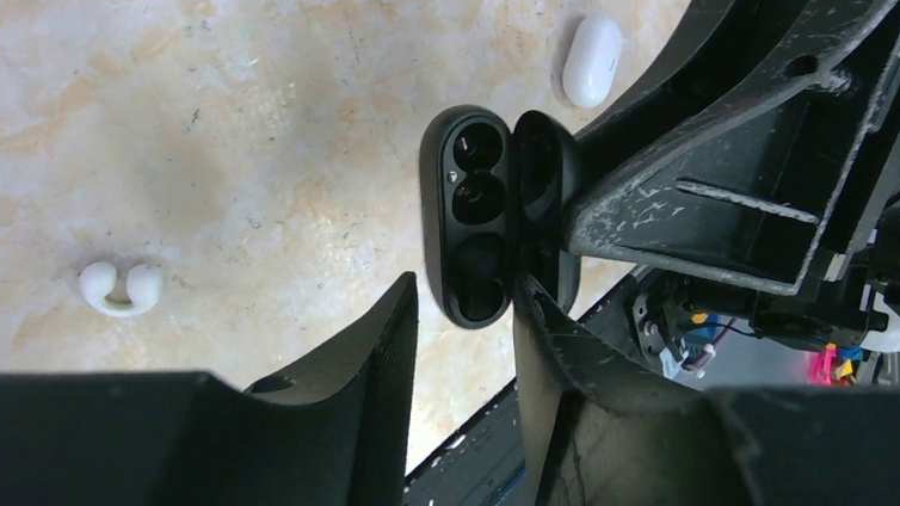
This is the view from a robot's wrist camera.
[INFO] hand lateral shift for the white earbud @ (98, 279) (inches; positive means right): -5.5
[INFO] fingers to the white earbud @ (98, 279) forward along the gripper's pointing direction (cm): 2.6
